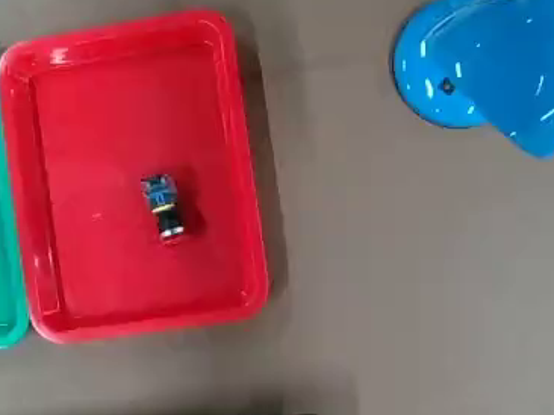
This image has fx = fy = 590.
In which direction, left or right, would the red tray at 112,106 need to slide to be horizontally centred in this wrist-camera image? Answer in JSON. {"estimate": "right"}
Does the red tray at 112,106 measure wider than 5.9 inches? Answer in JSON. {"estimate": true}
